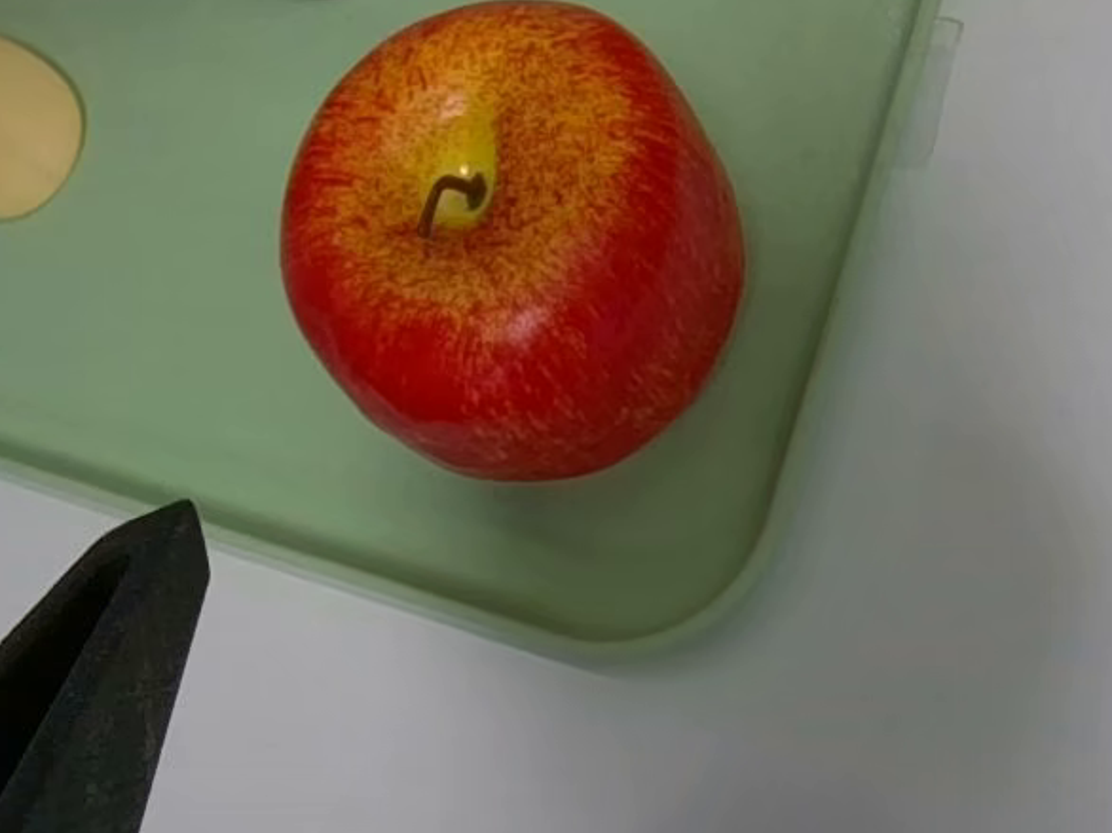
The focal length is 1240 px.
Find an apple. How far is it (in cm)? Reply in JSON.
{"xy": [511, 234], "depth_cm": 18.7}
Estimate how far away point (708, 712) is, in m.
0.24
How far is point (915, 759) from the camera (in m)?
0.23
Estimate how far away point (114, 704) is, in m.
0.10
